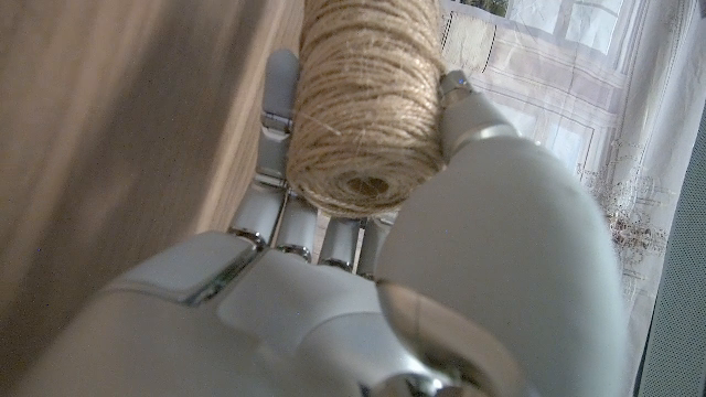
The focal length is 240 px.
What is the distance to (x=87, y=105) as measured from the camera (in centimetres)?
9.4

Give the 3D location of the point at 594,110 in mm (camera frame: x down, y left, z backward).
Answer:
(-209, -555, -575)

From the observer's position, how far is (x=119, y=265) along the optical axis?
13.0cm

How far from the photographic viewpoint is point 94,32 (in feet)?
0.293

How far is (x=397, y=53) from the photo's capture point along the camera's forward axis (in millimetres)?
90

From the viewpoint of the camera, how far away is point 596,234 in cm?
4.7

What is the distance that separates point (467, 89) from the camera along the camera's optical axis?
9.5 cm

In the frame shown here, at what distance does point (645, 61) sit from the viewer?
0.578m

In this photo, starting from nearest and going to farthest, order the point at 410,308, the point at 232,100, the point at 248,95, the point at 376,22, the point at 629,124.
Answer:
the point at 410,308 < the point at 376,22 < the point at 232,100 < the point at 248,95 < the point at 629,124

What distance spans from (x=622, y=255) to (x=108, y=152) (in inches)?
34.31

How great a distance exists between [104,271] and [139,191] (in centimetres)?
4.0

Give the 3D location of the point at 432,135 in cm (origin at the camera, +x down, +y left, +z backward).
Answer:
(-2.5, -2.8, -9.1)

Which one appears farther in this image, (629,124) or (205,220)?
(629,124)

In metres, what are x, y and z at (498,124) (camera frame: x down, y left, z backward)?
(-0.025, -0.045, -0.079)

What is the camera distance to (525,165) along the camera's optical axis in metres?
0.054

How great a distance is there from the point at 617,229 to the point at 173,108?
839mm

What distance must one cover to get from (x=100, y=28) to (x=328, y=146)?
0.094 meters

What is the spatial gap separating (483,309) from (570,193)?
29mm

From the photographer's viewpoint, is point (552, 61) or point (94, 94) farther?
point (552, 61)

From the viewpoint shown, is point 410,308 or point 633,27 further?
point 633,27

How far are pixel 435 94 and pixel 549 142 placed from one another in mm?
634

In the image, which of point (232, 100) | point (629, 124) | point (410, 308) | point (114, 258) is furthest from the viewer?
point (629, 124)

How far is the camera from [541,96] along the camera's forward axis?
566 mm
